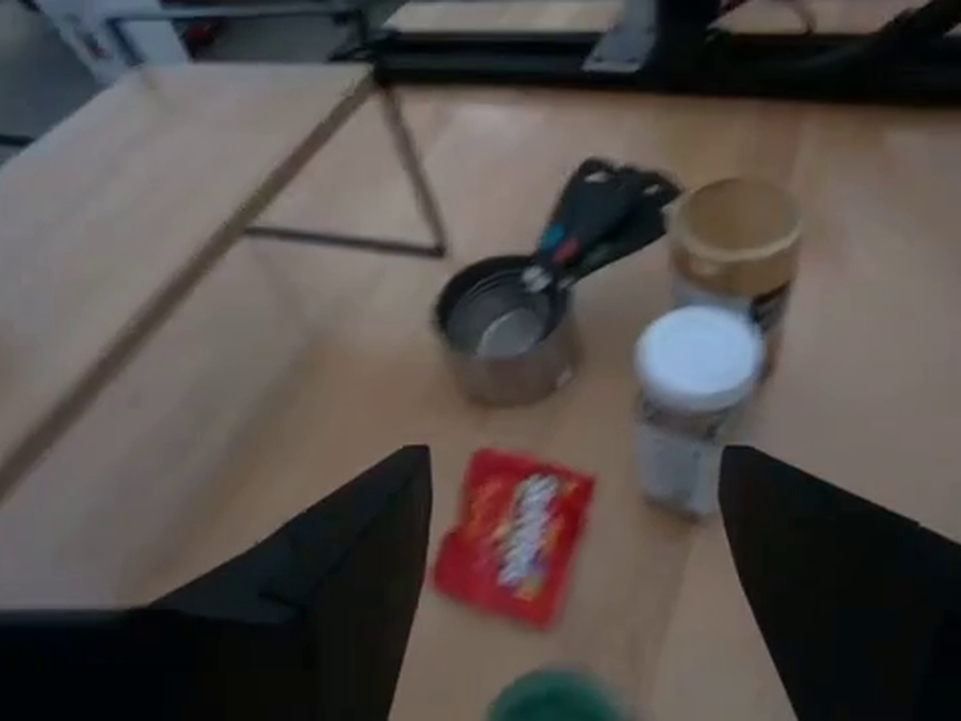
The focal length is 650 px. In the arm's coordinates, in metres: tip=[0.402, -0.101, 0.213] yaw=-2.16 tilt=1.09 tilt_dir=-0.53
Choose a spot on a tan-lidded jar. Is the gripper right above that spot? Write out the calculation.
Tan-lidded jar: pixel (735, 221)
Going straight down, the gripper lands at: (599, 677)
Error right in the picture: about 0.081 m
Error up in the picture: about 0.200 m
Picture right, in the arm's axes = (cos(yaw), sin(yaw)) = (cos(-2.16), sin(-2.16)) = (-0.556, -0.831)
Picture up, in the arm's axes = (-sin(yaw), cos(yaw)) = (0.831, -0.556)
Move = error right * picture right + error up * picture up = 0.081 * (-0.556, -0.831) + 0.200 * (0.831, -0.556) = (0.121, -0.179) m
Target = tip + move = (0.402, -0.101) + (0.121, -0.179) = (0.523, -0.280) m
Length of the move = sqrt(0.121^2 + (-0.179)^2) = 0.216 m
Lined up (within 0.02 m)? 0.216 >= 0.02, so no
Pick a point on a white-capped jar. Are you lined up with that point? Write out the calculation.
White-capped jar: pixel (699, 349)
Going straight down, the gripper lands at: (599, 677)
Error right in the picture: about 0.048 m
Error up in the picture: about 0.115 m
Picture right, in the arm's axes = (cos(yaw), sin(yaw)) = (cos(-2.16), sin(-2.16)) = (-0.556, -0.831)
Picture up, in the arm's axes = (-sin(yaw), cos(yaw)) = (0.831, -0.556)
Move = error right * picture right + error up * picture up = 0.048 * (-0.556, -0.831) + 0.115 * (0.831, -0.556) = (0.069, -0.104) m
Target = tip + move = (0.402, -0.101) + (0.069, -0.104) = (0.471, -0.205) m
Length of the move = sqrt(0.069^2 + (-0.104)^2) = 0.125 m
Lined up (within 0.02 m)? 0.125 >= 0.02, so no
